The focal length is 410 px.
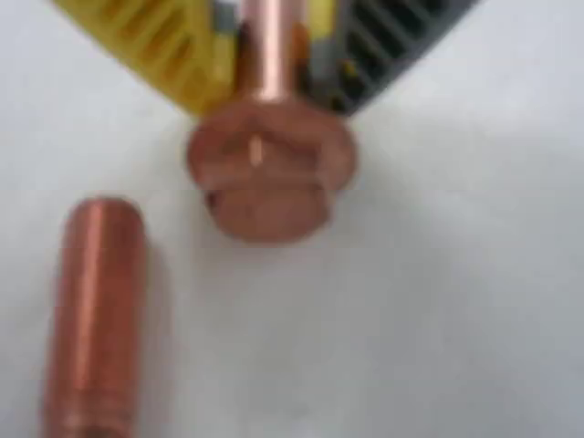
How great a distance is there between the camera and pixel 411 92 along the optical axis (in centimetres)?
10.7

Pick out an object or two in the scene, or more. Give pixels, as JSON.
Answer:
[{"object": "white mat", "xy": [455, 302]}, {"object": "held bolt", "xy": [270, 172]}]
